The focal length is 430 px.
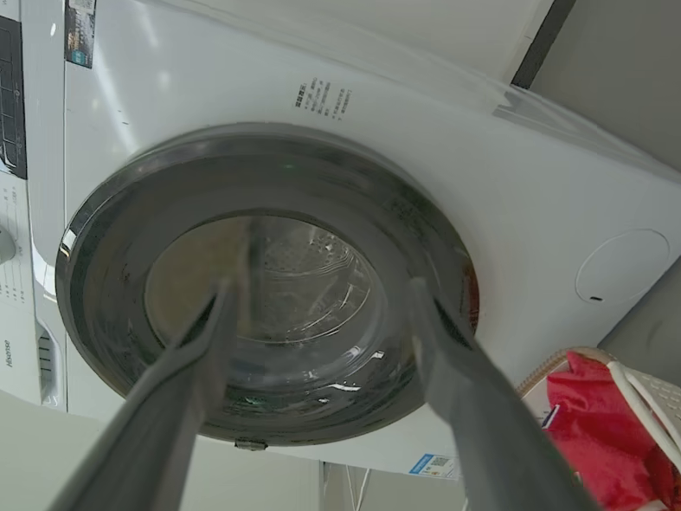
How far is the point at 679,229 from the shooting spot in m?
0.506

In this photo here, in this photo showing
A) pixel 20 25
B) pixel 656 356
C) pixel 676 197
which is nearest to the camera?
pixel 20 25

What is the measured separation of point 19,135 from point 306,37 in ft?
0.977

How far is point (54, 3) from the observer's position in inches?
13.24

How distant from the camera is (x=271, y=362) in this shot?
629 mm

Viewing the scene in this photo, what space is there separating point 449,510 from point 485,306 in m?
0.558

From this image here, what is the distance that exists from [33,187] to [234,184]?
225 millimetres

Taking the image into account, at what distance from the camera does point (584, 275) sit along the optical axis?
53.2cm

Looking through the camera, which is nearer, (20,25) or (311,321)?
(20,25)

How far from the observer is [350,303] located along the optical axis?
0.587m

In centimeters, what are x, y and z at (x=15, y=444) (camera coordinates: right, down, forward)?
(-94.8, 55.1, 115.2)

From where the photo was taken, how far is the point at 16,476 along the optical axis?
1.088m

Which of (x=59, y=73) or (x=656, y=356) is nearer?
(x=59, y=73)

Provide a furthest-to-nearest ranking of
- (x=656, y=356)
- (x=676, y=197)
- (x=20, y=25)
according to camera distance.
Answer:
(x=656, y=356), (x=676, y=197), (x=20, y=25)

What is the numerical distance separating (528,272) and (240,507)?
1195 mm

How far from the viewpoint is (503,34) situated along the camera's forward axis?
3.033 feet

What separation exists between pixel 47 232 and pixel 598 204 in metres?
0.607

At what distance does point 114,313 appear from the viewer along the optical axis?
1.613ft

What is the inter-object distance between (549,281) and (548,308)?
4.6 cm

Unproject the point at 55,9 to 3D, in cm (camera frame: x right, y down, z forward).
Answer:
(-23.6, -20.4, 33.9)

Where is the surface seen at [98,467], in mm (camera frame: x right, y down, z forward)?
(-36, 32, 60)

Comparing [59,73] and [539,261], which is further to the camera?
[539,261]

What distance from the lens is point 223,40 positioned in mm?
359
